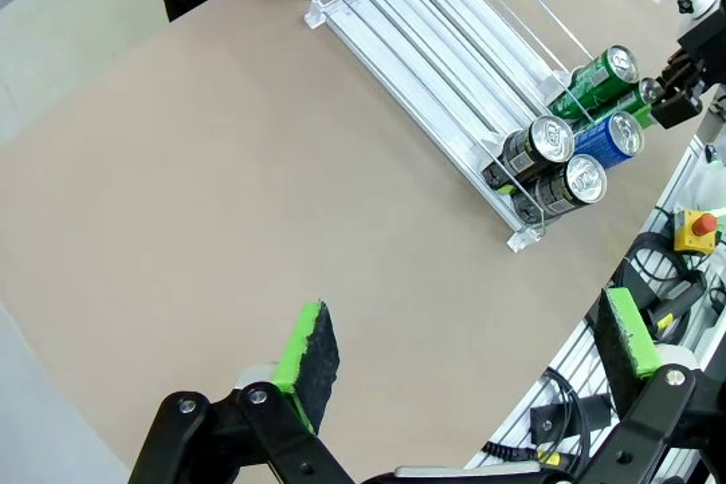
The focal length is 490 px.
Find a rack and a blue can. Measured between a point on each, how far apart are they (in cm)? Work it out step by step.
Rack: at (460, 59), depth ≈ 61.4 cm
Blue can: at (612, 140), depth ≈ 48.6 cm
Gap in the image plane ≈ 18.8 cm
Depth gap = 61.4 - 48.6 = 12.8 cm
Straight-line distance = sqrt(gap in the image plane^2 + depth gap^2) = sqrt(18.8^2 + 12.8^2) = 22.7 cm
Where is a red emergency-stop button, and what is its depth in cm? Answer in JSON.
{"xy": [705, 225], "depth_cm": 78.2}
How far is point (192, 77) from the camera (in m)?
0.488
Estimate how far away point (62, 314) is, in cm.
36.8
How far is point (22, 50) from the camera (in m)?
1.170
